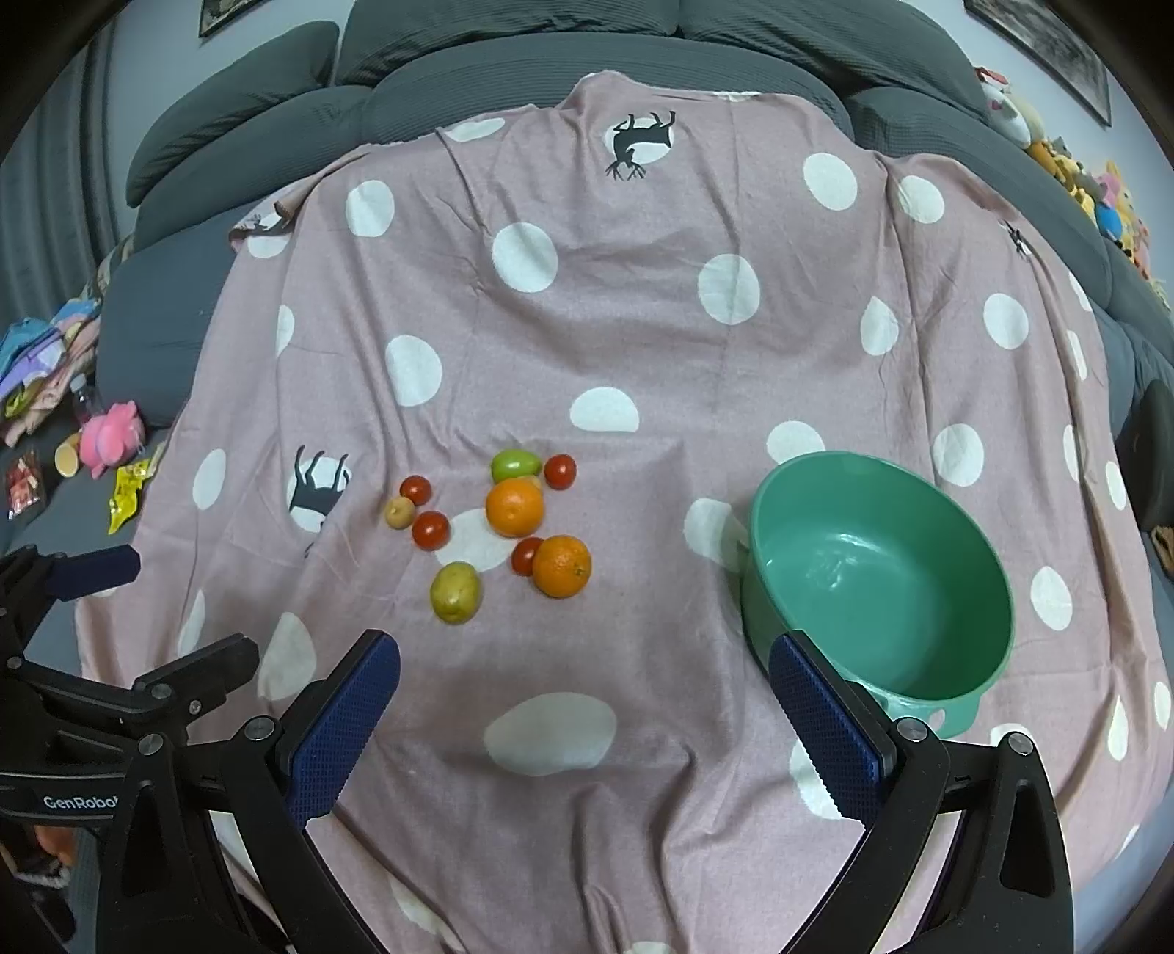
1. Can you confirm whether the smaller orange at pixel (564, 558) is narrower than 0.095 m?
yes
2. To reach the tomato at pixel (430, 531), does the green bowl at pixel (866, 558) need to go left or right, judging by the image?
left
3. For a robot that picked up the green bowl at pixel (866, 558), which way would it carry it to reach the smaller orange at pixel (564, 558), left or right in the frame?
left
4. Horizontal direction for moving the green bowl at pixel (866, 558) to the red fruit at pixel (413, 488)? (left/right)
left
